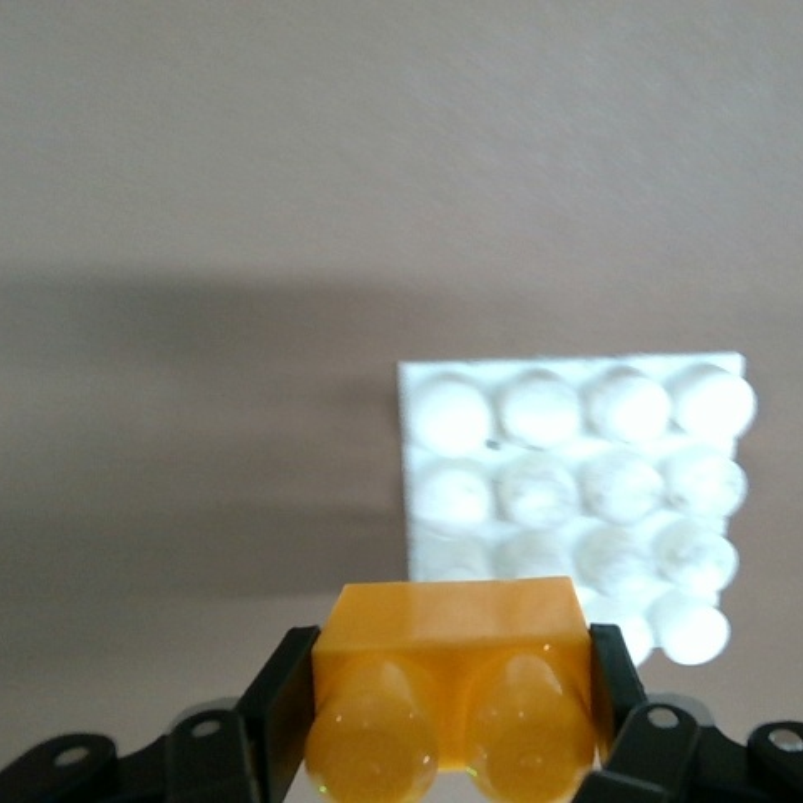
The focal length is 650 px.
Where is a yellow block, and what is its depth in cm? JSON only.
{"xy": [437, 676], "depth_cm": 14.0}
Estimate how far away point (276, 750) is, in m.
0.125
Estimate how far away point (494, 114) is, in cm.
21.1
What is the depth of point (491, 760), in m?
0.126
